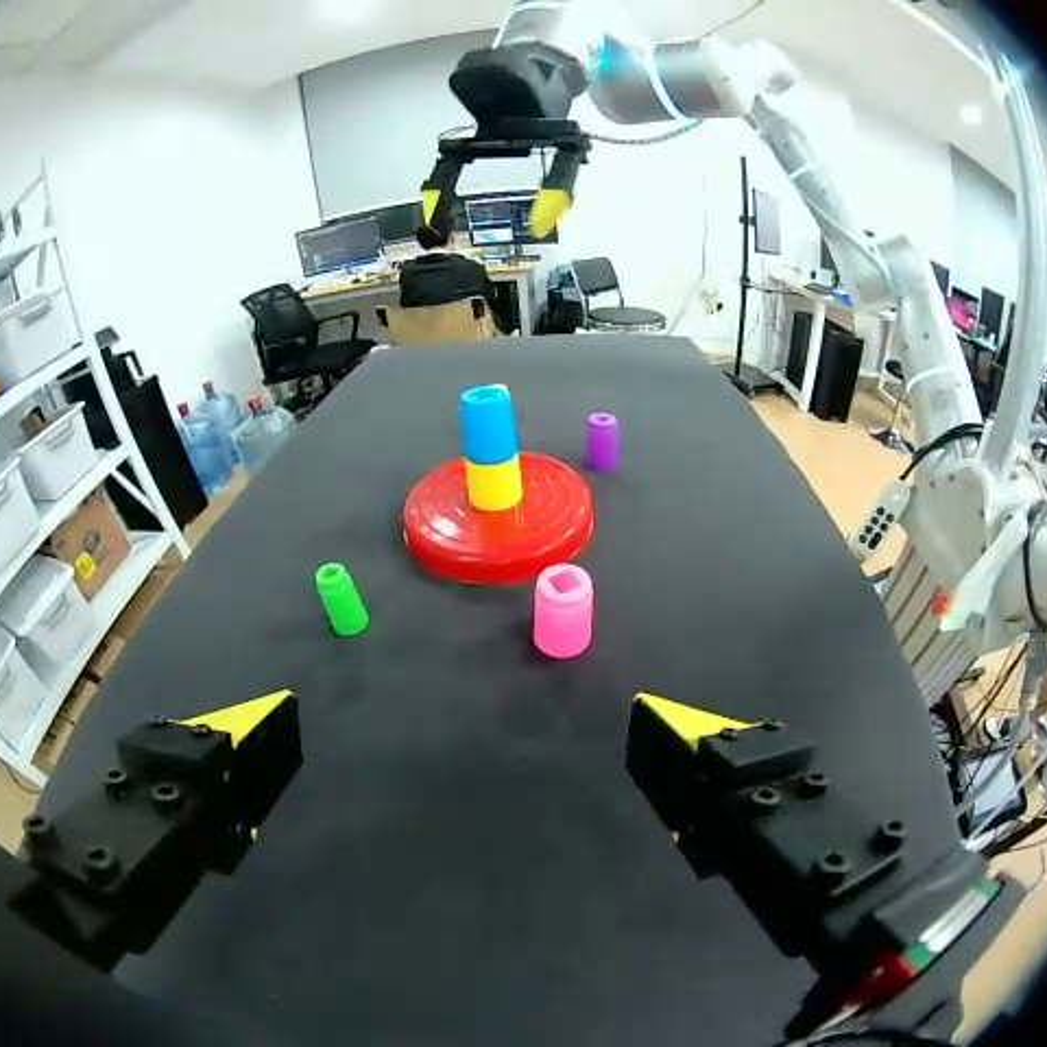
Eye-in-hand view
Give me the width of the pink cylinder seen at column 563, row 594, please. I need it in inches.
1.4 inches
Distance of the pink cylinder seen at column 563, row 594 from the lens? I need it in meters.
0.273 meters
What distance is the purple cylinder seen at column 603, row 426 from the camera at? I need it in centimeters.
43.9 centimeters
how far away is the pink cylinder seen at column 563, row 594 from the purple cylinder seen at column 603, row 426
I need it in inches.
9.2 inches
